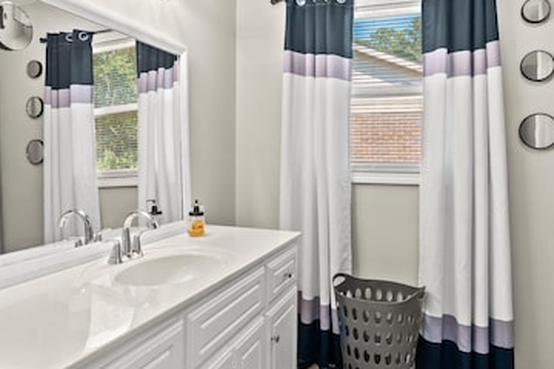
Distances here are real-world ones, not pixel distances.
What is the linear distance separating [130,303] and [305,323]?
59.4 inches

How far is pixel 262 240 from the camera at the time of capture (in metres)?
1.92

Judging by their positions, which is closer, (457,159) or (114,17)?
(114,17)

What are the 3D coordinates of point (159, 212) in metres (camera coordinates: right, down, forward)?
(-0.53, 0.12, 1.94)

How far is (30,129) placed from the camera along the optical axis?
1.35m

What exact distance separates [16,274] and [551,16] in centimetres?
254

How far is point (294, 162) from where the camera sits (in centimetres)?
243

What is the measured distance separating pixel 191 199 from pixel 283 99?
2.50 ft

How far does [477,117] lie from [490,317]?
999 millimetres

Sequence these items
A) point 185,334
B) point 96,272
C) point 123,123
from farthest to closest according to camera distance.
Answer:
1. point 123,123
2. point 96,272
3. point 185,334

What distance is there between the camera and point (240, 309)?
1519 mm

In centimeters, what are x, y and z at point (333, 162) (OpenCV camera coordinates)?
(31, -13, 234)

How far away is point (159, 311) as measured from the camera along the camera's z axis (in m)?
1.06

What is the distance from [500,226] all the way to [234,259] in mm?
1339

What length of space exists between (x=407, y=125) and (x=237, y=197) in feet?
3.62

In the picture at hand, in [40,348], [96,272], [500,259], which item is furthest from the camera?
[500,259]

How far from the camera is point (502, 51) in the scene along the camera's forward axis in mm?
2141

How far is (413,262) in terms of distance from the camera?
236 centimetres

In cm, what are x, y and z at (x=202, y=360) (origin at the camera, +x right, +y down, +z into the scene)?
(-22, 51, 128)

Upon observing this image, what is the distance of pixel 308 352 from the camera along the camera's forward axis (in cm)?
245

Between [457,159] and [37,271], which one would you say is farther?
[457,159]

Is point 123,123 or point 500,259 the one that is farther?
point 500,259

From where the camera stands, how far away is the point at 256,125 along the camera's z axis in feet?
8.58
